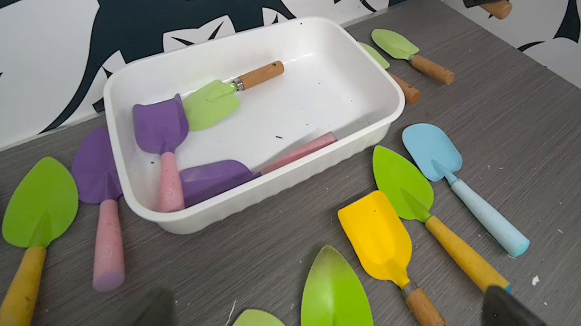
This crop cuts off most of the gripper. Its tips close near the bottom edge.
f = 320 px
1. Along the viewing direction, how far away is the wooden handle? (in cm)
51.3
2. Project the fingertip-to-white storage box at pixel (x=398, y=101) vector onto the approach axis: how long is it? (in cm)
33.6
3. The gripper must shift which way to line up with the wooden handle, left or right?
left
4. For the white storage box, what's the left/right correction for the gripper? (in cm)
10.5 to the right
